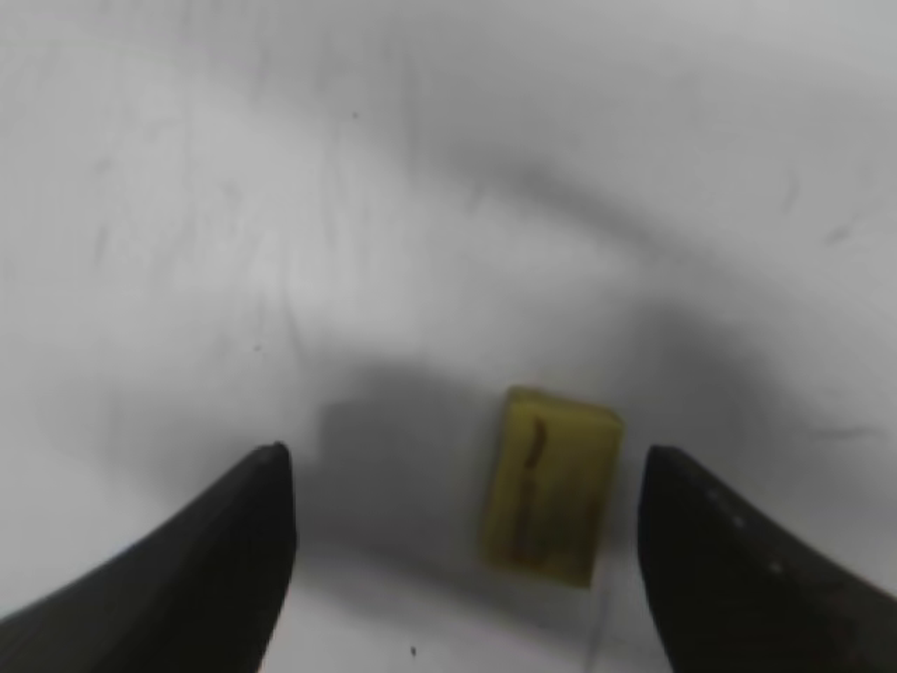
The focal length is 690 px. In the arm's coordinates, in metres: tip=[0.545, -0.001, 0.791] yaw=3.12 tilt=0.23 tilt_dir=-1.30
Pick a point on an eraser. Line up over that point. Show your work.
Eraser: at (550, 485)
Spot straight below the gripper: (466, 452)
Offset right in the image ≈ 0.016 m
Offset up in the image ≈ -0.003 m
Image right, in the arm's axes = (cos(yaw), sin(yaw)) = (cos(3.12), sin(3.12)) = (-1.000, 0.022)
Image up, in the arm's axes = (-sin(yaw), cos(yaw)) = (-0.022, -1.000)
Move = offset right × image right + offset up × image up = 0.016 × (-1.000, 0.022) + (-0.003) × (-0.022, -1.000) = (-0.016, 0.003) m
New position = tip + move = (0.545, -0.001) + (-0.016, 0.003) = (0.529, 0.002) m
Distance to move = √((-0.016)² + 0.003²) = 0.016 m
Already lined up (within 0.02 m)? 0.016 < 0.02, so yes
